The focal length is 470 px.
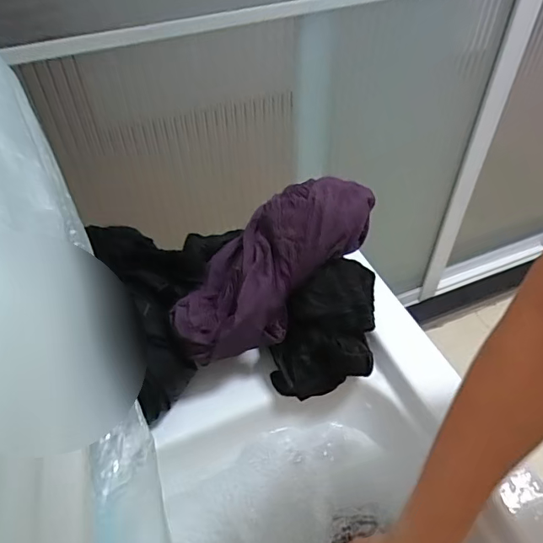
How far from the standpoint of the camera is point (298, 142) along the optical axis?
1055 millimetres

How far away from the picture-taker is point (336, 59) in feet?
2.89

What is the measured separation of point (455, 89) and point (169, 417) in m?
0.95

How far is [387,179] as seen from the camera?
1204 millimetres

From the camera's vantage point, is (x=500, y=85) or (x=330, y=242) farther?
(x=500, y=85)

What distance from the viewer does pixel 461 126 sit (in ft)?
3.71

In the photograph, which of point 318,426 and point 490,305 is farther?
point 490,305

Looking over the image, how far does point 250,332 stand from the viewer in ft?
1.51

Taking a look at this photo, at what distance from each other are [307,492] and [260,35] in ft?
2.19

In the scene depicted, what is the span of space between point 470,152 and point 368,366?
2.954 ft

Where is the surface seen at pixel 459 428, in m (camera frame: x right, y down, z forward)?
(0.147, 0.123, 0.370)

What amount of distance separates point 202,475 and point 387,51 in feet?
2.71

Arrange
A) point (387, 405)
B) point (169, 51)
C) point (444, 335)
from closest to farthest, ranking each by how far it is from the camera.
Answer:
point (387, 405), point (169, 51), point (444, 335)

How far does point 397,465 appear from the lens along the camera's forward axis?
51.7 centimetres

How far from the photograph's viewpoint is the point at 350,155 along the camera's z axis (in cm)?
111.1

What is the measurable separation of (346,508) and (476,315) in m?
1.20

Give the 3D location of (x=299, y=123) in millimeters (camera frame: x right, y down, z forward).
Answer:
(61, -318, 1008)

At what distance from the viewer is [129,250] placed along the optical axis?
1.599ft

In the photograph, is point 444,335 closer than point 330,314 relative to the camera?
No

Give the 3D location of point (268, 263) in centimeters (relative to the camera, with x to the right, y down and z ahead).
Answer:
(-0.3, -0.8, 46.6)

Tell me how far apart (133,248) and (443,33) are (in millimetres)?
789

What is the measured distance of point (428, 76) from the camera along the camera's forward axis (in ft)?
3.31

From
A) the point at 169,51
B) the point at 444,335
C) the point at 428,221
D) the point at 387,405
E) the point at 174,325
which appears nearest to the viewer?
the point at 174,325
